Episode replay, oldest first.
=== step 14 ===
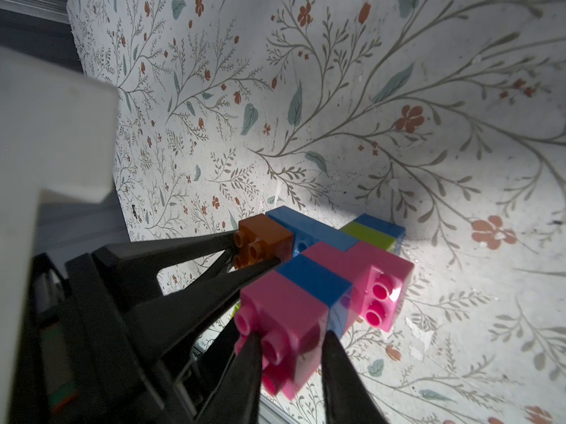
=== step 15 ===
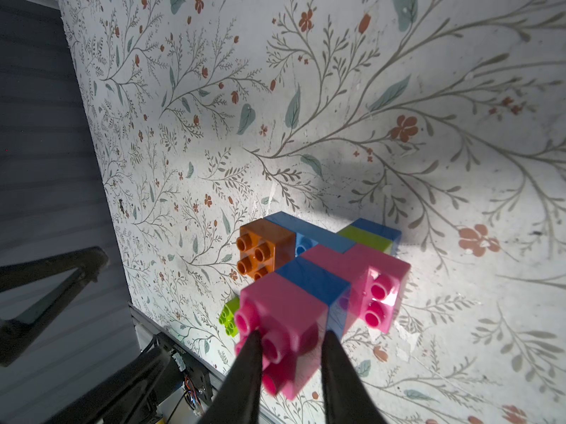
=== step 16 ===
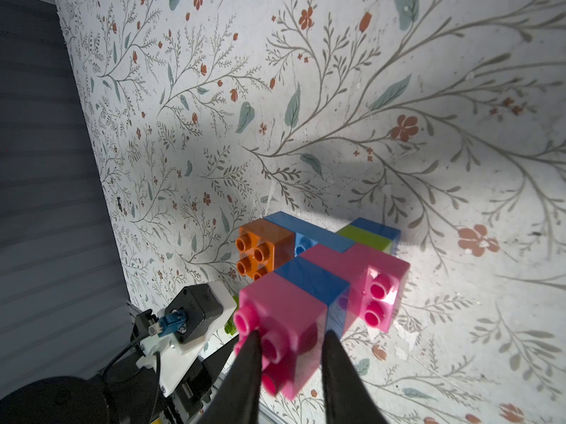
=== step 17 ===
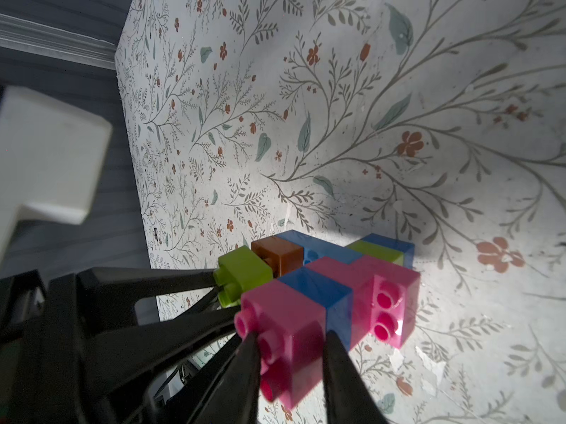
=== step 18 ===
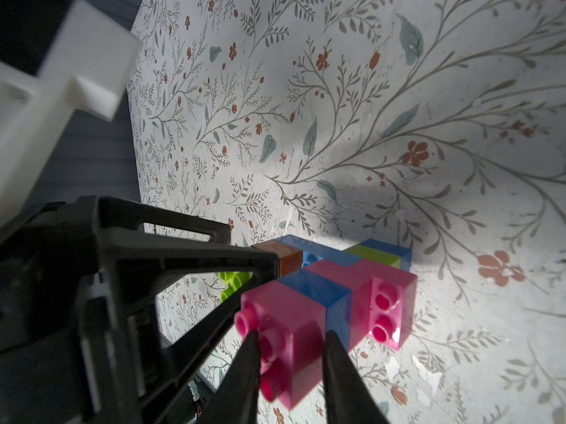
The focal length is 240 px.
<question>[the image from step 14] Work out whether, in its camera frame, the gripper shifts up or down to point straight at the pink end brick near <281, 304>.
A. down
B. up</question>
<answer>B</answer>
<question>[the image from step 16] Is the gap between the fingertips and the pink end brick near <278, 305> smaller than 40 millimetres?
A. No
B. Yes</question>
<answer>B</answer>
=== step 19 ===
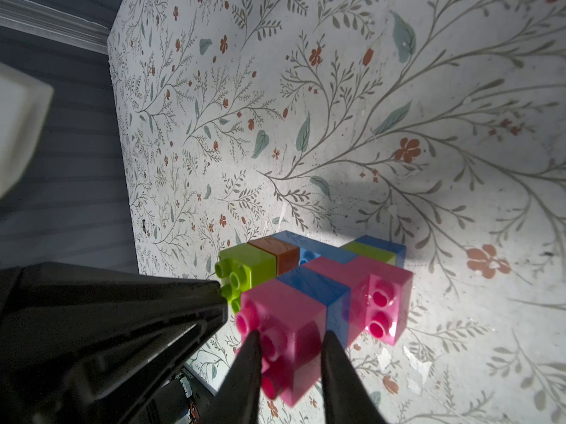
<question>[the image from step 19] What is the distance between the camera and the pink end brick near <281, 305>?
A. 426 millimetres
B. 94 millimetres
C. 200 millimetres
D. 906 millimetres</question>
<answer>B</answer>
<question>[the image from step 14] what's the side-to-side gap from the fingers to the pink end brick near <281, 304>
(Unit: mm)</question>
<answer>left by 6 millimetres</answer>
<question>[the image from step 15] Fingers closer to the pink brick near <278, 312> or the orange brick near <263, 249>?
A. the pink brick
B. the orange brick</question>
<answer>A</answer>
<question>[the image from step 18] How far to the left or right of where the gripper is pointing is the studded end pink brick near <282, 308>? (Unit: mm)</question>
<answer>left by 6 millimetres</answer>
